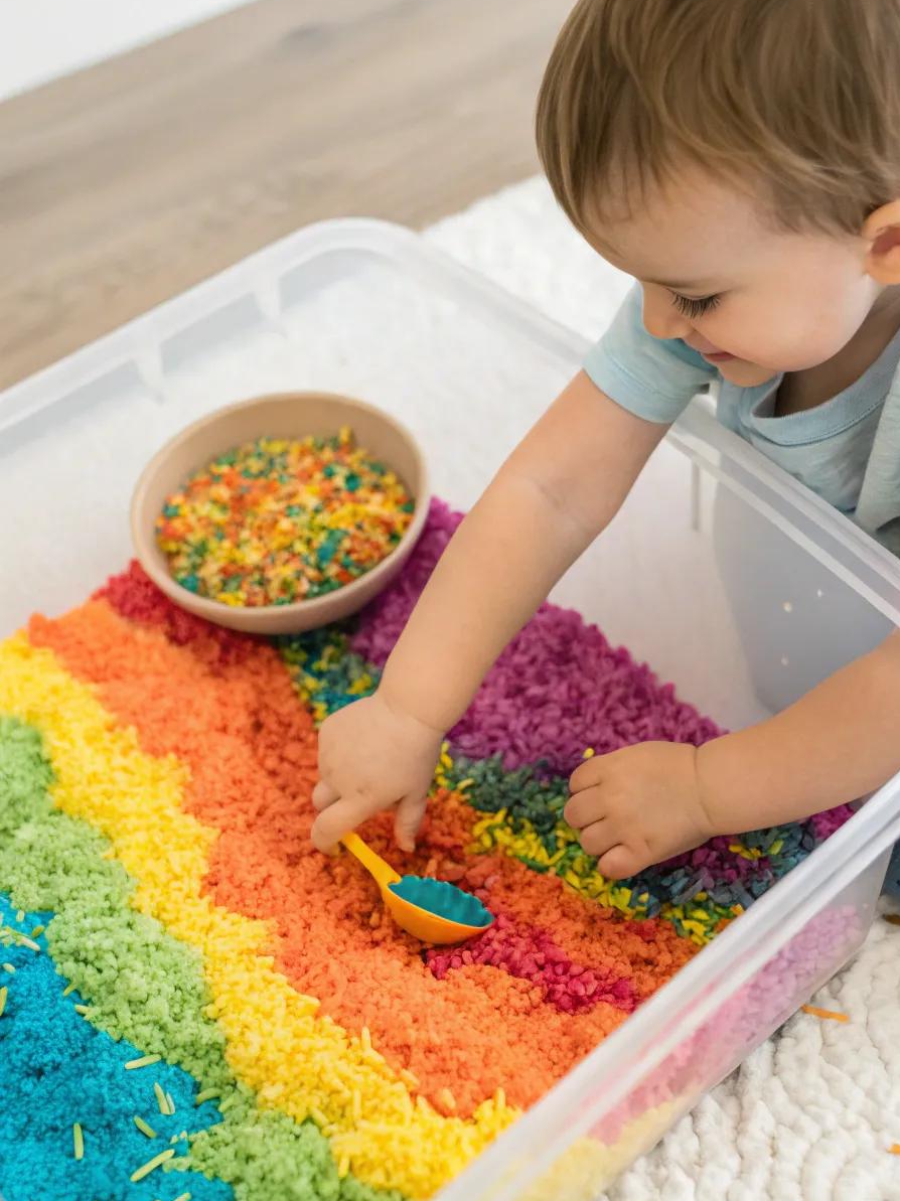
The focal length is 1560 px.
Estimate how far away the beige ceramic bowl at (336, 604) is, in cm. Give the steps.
Edges: (129, 512), (427, 512)
Physical span across the view ≈ 20.8 cm
Apparent span = 427 − 129 = 298 px
Depth = focal length × physical span / apparent span = 1560 × 20.8 / 298 = 108.9 cm
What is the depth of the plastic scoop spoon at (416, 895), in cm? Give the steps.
Edges: (342, 845), (493, 923)
Physical span across the view ≈ 9.0 cm
Apparent span = √((493 − 342)² + (923 − 845)²) = 170 px
Depth = focal length × physical span / apparent span = 1560 × 9.0 / 170 = 82.6 cm
